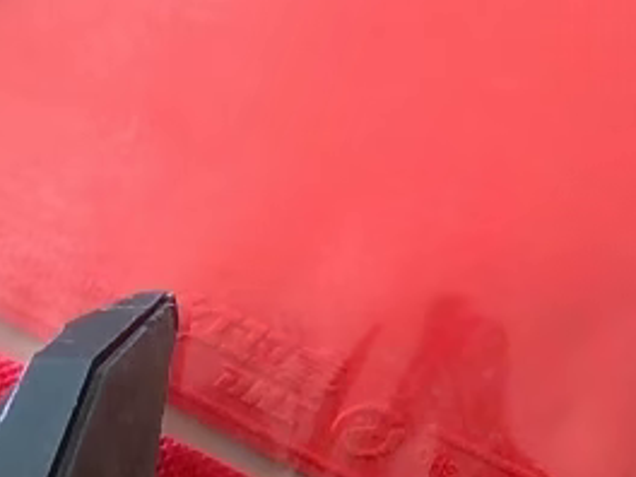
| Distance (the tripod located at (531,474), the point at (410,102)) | Not visible. |
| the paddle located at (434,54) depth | 14.4 centimeters. |
